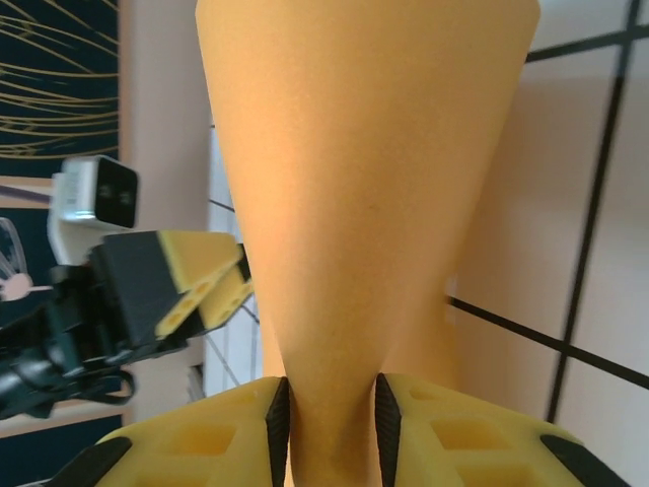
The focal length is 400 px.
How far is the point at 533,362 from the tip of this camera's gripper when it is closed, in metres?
0.09

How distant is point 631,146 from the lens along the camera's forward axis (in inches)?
4.66

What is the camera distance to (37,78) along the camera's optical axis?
532 mm

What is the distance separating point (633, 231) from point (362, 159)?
0.09 meters

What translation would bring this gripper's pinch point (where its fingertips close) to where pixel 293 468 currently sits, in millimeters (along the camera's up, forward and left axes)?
(-21, 7, 10)

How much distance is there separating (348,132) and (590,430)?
127 millimetres

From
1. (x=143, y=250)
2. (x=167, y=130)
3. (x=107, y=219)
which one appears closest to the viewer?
(x=143, y=250)

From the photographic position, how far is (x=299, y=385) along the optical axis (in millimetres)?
92

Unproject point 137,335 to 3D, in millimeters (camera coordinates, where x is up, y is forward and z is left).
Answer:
(-44, 202, 95)

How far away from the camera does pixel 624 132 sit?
0.12 meters

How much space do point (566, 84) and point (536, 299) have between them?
7.5 centimetres

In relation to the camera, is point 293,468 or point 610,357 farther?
point 610,357

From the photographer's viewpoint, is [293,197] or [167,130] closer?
[293,197]

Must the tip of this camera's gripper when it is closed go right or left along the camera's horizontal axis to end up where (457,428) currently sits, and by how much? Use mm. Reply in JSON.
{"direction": "right", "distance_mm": 22}

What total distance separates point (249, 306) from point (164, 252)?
0.747 ft

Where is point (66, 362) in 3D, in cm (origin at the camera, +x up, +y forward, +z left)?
(-6.0, 20.6, 13.4)

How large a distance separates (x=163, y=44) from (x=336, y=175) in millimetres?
630

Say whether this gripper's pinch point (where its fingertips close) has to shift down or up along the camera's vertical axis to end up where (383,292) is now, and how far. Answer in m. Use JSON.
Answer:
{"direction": "up", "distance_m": 0.024}

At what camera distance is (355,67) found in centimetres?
8.3

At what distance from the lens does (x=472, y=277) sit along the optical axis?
17.1 centimetres

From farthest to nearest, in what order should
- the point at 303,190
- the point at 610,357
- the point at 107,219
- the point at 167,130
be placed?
the point at 167,130
the point at 107,219
the point at 610,357
the point at 303,190

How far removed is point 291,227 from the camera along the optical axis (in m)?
0.09

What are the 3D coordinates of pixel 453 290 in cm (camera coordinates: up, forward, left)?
(-1.9, 18.1, -5.9)

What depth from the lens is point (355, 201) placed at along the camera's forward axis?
8.7cm

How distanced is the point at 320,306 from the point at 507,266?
0.323ft

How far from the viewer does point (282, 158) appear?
89mm

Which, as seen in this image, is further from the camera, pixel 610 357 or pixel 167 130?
pixel 167 130
